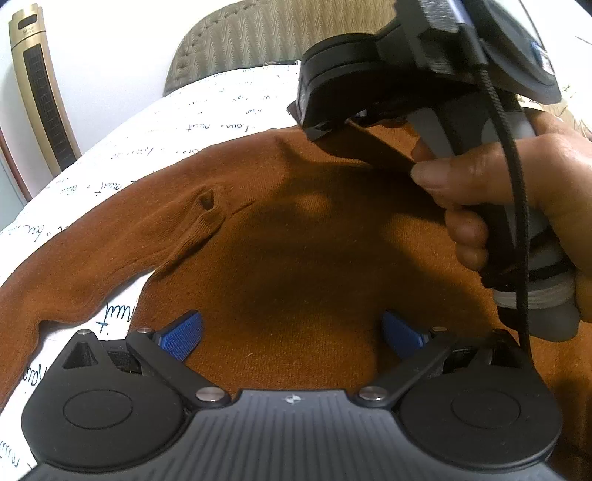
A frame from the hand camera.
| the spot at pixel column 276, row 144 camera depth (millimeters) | 272 |
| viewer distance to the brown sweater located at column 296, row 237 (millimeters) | 190 |
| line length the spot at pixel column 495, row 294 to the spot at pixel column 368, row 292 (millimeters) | 74 |
